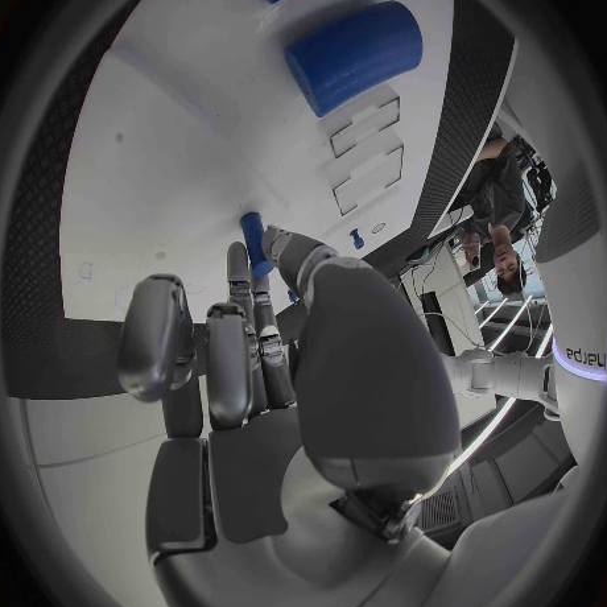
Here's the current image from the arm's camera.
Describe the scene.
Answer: A grey robotic hand is holding a slim blue cylinder over a white surface with a dark textured border. A much bigger blue cylinder and some outlined markings are also on the surface. A person in dark clothing appears in the background, upside down in the view.
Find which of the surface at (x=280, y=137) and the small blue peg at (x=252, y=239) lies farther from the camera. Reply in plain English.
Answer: The small blue peg at (x=252, y=239) is farther.
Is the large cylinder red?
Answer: No, the large cylinder is blue.
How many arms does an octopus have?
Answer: An octopus has eight arms.
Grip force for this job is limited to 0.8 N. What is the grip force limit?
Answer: The grip force limit is 0.8 N.
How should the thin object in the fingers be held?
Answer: Pinch it gently but firmly between the thumb and fingertips so it doesn't slip or tilt.
